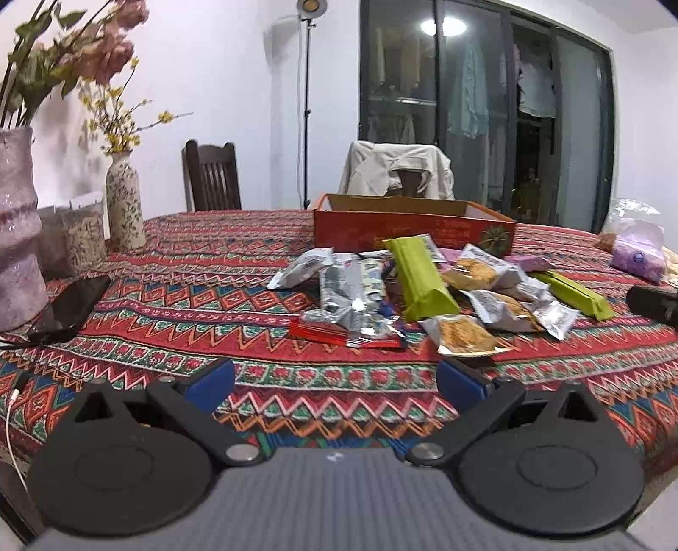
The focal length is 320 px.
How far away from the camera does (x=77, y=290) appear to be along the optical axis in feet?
1.006

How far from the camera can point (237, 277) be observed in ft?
1.260

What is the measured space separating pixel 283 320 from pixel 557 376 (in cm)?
24.7

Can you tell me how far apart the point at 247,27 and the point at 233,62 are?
1.044ft

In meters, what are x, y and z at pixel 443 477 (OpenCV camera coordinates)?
(0.021, 0.038, 0.050)

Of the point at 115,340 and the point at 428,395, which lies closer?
the point at 428,395

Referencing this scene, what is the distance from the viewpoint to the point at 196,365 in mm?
218

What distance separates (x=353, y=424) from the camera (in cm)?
17.4

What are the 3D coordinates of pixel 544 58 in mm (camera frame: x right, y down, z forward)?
(2040, -2193, 2004)

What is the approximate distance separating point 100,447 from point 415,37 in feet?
9.187

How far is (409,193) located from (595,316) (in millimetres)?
1224

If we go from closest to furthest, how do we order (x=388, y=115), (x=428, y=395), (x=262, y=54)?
1. (x=428, y=395)
2. (x=262, y=54)
3. (x=388, y=115)

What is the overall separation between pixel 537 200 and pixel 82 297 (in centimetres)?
415.4

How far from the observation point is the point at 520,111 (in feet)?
7.761

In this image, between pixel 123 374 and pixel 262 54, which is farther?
pixel 262 54

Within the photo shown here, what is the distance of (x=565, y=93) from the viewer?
5.496ft

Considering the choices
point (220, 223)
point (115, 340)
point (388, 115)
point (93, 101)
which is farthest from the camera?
point (388, 115)

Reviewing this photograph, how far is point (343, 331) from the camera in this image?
25.8cm

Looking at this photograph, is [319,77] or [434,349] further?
[319,77]

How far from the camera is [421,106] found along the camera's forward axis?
94.62 inches

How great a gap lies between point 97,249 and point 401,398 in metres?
0.520

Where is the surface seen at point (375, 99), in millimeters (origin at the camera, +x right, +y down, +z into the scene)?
(327, -1531, 2335)

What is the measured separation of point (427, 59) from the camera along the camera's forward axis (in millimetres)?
2037
